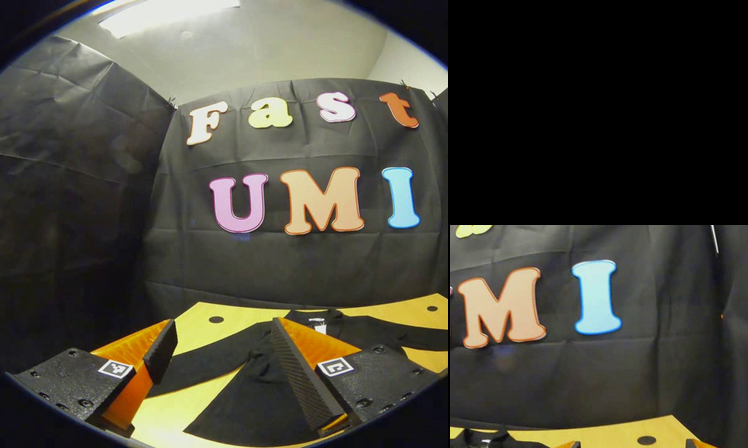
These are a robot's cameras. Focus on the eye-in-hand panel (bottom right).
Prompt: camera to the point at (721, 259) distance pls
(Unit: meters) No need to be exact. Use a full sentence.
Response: The point at (721, 259) sits 0.80 m from the camera.

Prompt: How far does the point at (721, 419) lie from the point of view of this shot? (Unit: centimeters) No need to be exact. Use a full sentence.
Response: In this image, the depth of the point at (721, 419) is roughly 76 cm.

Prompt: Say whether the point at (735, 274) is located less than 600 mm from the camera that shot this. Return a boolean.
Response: False

